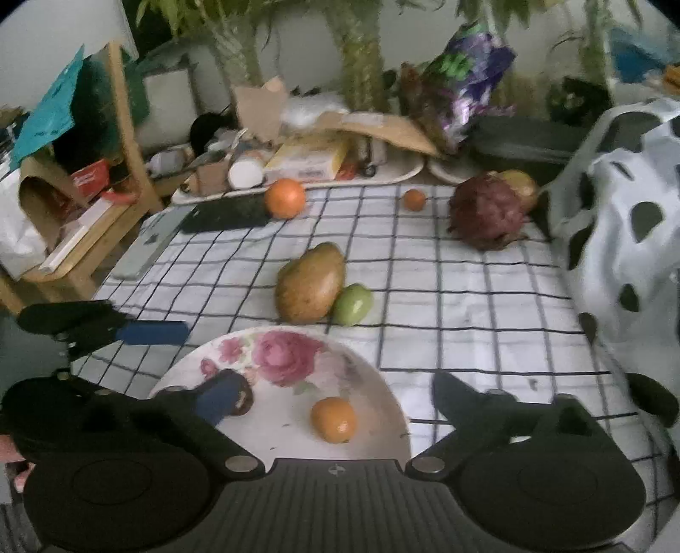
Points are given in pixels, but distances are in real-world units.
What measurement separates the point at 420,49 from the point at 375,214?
2.524ft

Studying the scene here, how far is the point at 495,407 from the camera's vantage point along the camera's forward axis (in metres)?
0.08

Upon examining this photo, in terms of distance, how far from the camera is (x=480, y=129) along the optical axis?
34.3 centimetres

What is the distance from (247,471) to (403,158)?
465 mm

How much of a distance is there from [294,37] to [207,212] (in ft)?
2.62

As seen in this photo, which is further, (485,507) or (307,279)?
(307,279)

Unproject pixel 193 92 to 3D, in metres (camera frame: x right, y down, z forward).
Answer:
(-0.483, -0.681, 0.828)

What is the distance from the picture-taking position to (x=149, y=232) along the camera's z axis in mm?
440

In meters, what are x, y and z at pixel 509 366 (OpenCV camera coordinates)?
(0.126, 0.052, 0.206)

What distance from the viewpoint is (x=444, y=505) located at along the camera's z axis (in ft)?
0.14

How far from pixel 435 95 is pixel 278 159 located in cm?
25.2

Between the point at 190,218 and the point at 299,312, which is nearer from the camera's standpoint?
the point at 299,312

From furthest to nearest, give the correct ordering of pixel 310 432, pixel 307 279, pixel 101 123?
pixel 101 123, pixel 307 279, pixel 310 432

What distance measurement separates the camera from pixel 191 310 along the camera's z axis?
0.31 meters

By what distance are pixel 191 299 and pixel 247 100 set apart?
341 millimetres

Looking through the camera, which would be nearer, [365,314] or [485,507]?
[485,507]

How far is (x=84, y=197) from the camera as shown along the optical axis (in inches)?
25.37

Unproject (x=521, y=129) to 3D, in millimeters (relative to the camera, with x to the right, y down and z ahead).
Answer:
(243, -221, 327)

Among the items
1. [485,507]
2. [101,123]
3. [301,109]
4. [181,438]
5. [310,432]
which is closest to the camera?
[485,507]

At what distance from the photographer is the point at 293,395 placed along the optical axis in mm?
215

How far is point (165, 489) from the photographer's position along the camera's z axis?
4.4 centimetres

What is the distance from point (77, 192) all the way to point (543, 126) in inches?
40.98

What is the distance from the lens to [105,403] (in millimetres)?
66
